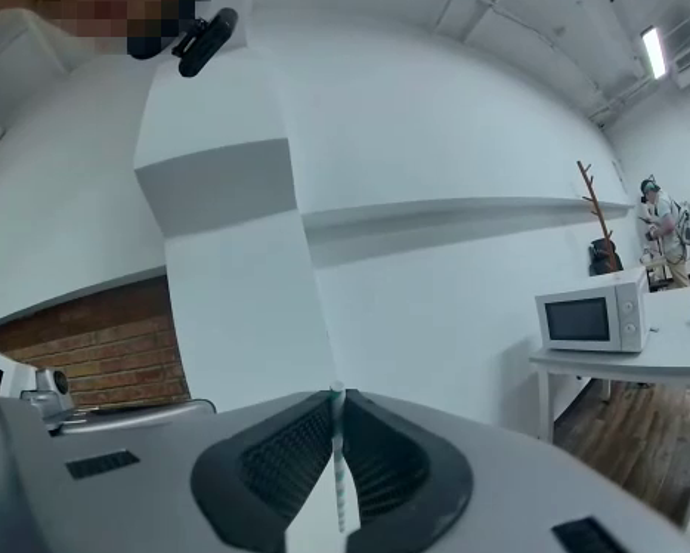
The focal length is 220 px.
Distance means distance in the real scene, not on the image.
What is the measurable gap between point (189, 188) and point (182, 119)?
197mm

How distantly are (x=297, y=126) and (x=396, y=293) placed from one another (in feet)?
2.295

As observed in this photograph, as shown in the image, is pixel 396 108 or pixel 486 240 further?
pixel 486 240

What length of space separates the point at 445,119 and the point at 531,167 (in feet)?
2.041

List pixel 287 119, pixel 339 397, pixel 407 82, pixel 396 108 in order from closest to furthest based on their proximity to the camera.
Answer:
1. pixel 339 397
2. pixel 287 119
3. pixel 396 108
4. pixel 407 82

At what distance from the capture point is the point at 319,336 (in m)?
0.566

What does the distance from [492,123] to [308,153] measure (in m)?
1.107

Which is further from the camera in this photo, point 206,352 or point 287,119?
point 287,119

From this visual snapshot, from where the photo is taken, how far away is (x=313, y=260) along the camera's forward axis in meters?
0.771

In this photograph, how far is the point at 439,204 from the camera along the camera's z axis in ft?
2.723

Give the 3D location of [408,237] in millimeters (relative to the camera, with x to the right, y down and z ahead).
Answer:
(256, -158, 875)

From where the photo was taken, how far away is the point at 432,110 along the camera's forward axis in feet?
2.856

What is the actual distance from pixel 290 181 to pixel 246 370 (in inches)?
19.79

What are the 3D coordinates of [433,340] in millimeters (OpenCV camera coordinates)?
(349, 252, 827)

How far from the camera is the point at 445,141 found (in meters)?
0.843

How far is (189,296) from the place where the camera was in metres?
0.506

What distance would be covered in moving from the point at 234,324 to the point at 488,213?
1217 millimetres

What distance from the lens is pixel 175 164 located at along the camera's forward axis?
41.9cm

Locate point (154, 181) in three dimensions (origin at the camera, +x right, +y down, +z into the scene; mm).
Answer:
(-462, -235, 419)

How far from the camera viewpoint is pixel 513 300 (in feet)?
3.180

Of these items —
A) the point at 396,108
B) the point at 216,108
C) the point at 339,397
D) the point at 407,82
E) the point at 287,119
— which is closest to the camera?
the point at 339,397

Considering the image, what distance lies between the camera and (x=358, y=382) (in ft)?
2.411

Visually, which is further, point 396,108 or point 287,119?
point 396,108
